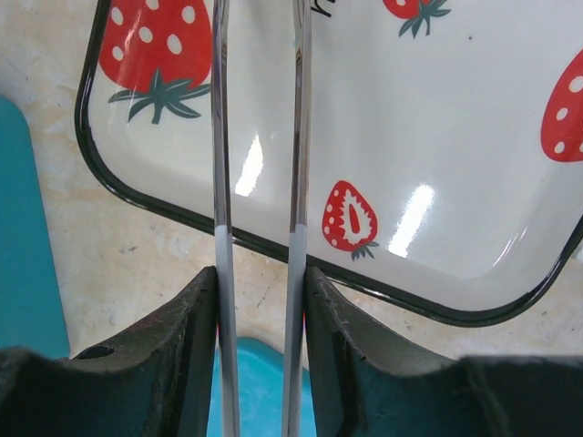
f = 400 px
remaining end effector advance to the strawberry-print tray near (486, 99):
9.4cm
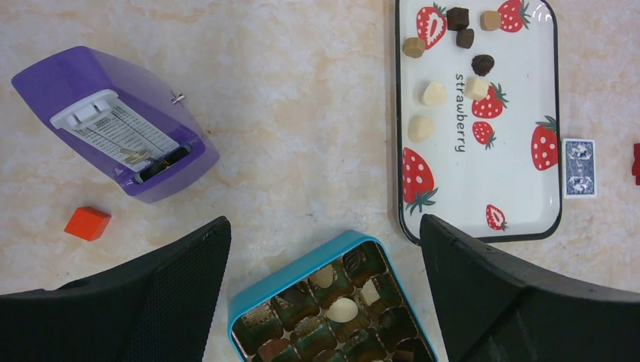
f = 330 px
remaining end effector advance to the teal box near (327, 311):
4.5cm
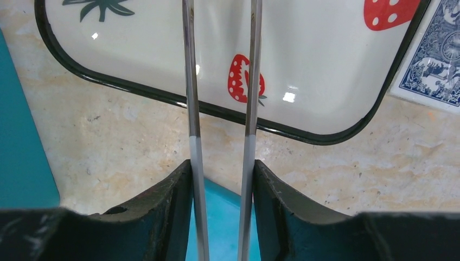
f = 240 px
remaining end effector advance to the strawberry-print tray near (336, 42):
9.4cm
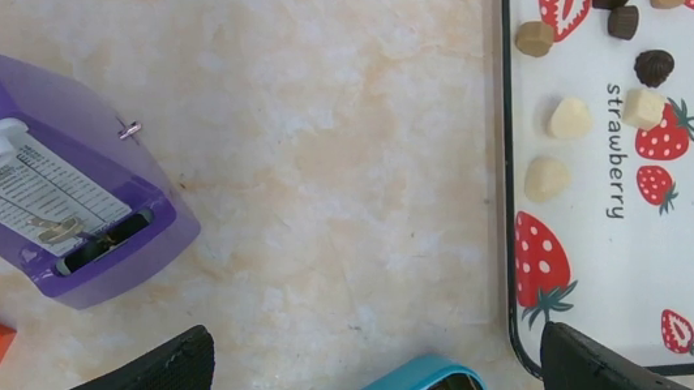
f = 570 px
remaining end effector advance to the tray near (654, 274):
20.6cm
